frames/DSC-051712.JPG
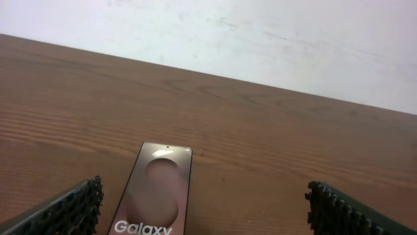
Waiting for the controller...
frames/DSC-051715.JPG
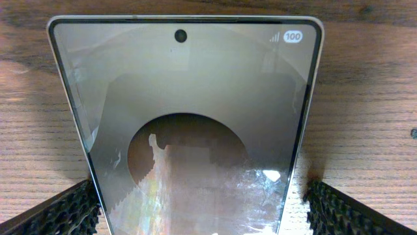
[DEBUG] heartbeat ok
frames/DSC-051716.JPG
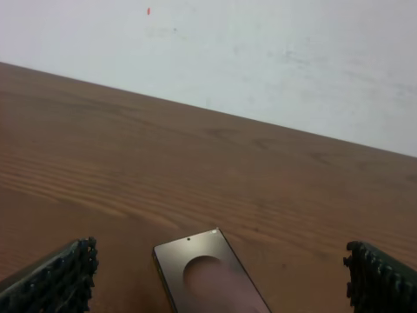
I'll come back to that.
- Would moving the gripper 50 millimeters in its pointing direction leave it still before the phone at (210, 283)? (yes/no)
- yes
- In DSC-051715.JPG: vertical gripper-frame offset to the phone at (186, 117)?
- In the wrist view, the vertical jog that puts the tool tip in line with the phone at (186, 117) is 39 millimeters up.
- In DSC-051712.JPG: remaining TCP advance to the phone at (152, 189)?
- For the fingertips to be even with the phone at (152, 189), the arm must advance 127 millimeters.
